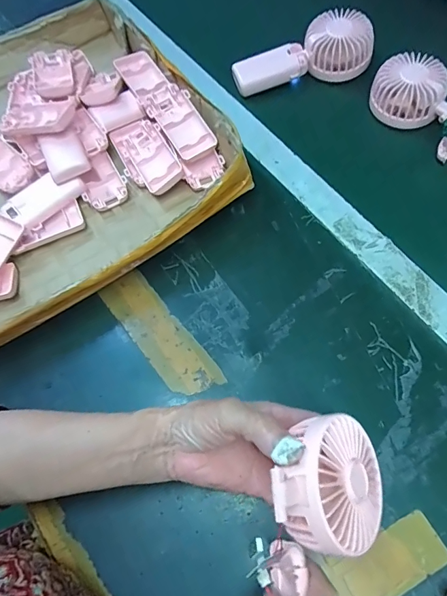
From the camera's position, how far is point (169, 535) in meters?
0.339

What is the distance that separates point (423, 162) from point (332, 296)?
23.0cm

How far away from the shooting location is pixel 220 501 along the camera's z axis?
347 millimetres

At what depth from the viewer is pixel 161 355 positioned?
412mm

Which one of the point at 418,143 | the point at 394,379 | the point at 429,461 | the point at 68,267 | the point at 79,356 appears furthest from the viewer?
the point at 418,143

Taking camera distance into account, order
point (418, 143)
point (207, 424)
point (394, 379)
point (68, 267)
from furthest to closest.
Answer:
point (418, 143)
point (68, 267)
point (394, 379)
point (207, 424)

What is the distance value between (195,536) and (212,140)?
0.409 m

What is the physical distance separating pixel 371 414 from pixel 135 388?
22.6 cm

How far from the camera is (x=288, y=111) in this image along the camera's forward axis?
596 millimetres

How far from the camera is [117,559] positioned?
0.334 metres

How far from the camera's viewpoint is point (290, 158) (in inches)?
20.06

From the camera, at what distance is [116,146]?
53.8 centimetres

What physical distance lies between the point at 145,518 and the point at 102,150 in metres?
0.409

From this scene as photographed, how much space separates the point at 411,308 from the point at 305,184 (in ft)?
0.615

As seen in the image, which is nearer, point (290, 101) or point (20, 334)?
point (20, 334)

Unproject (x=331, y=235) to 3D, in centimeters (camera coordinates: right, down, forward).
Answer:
(12.0, -6.8, 45.7)

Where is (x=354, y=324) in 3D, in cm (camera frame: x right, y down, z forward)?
(13.3, 2.7, 40.8)

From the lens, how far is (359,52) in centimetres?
54.4

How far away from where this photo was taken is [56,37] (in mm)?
603

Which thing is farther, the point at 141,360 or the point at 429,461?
the point at 141,360

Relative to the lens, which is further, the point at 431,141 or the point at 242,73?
the point at 242,73

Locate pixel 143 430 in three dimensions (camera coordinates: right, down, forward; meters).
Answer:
(-0.058, 0.096, 0.297)

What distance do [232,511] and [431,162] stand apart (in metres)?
0.455
